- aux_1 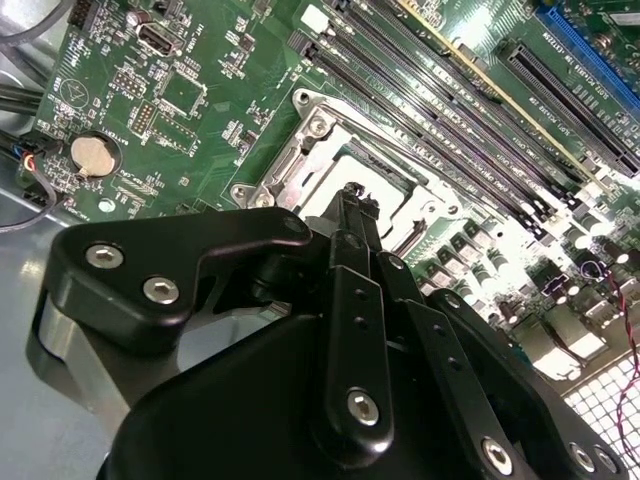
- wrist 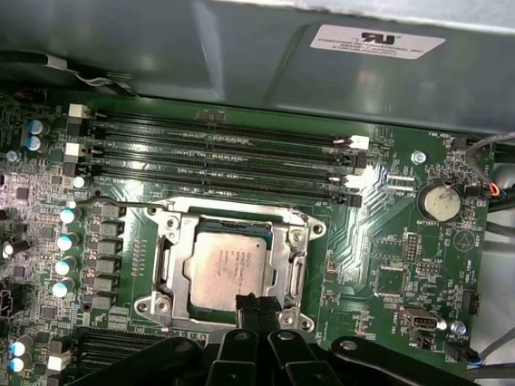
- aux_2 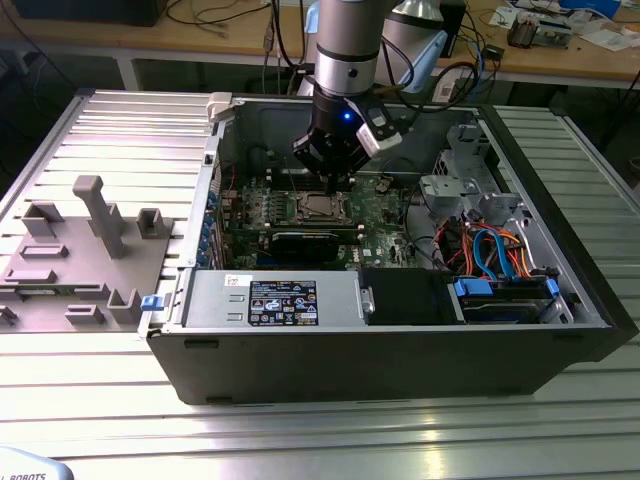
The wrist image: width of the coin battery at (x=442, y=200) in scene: 2.3 centimetres
